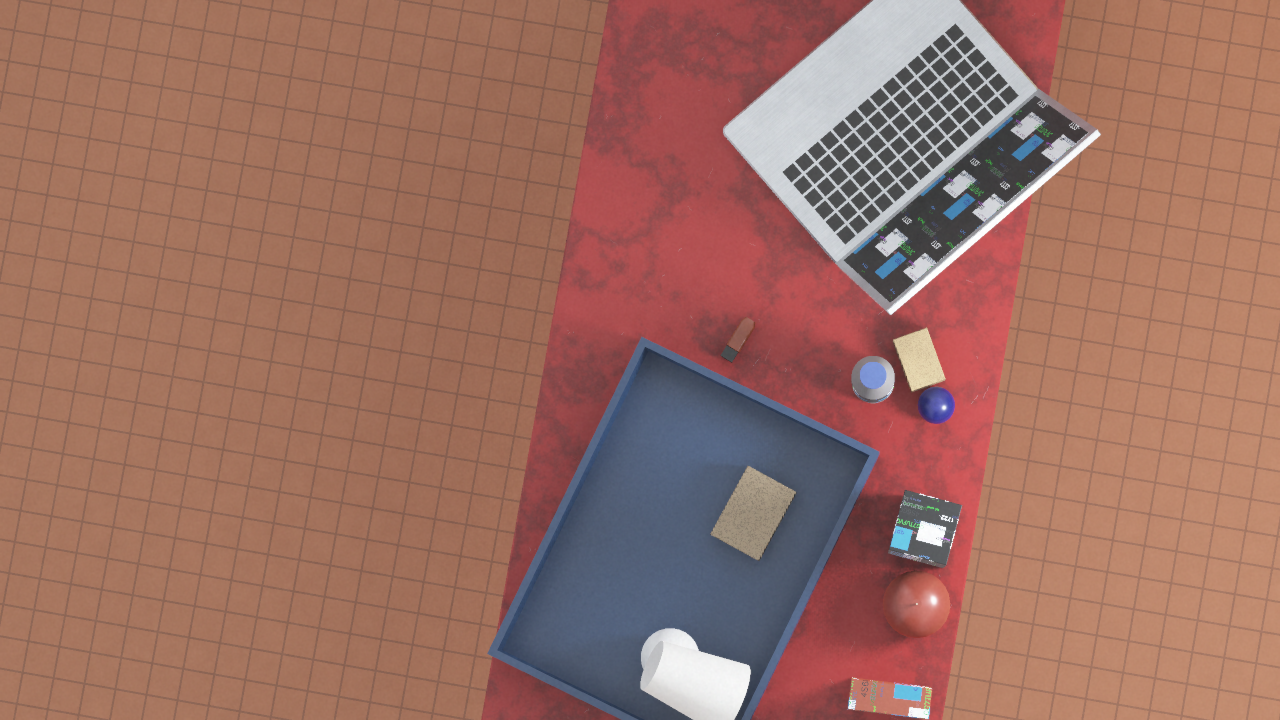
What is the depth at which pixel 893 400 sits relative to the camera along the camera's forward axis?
15.947ft

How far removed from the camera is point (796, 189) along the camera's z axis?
4871 millimetres

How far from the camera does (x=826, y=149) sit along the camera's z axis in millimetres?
4872

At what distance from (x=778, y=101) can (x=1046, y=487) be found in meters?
0.867

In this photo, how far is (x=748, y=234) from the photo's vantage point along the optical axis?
16.018 feet

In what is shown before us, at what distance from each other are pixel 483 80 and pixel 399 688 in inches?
31.82

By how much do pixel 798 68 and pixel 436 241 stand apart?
848 mm

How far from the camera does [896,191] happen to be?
4863mm

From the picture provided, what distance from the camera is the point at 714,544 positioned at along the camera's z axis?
4.858m

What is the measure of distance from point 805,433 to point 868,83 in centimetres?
41.0

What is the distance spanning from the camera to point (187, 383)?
5.580 metres

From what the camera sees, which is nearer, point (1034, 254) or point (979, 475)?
point (979, 475)

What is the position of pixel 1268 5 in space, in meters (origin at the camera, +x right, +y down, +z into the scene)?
(0.823, -0.464, 5.537)

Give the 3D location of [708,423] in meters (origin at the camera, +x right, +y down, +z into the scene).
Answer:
(0.079, 0.073, 4.867)

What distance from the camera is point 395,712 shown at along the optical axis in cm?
553.6

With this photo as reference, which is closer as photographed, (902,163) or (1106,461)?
(902,163)
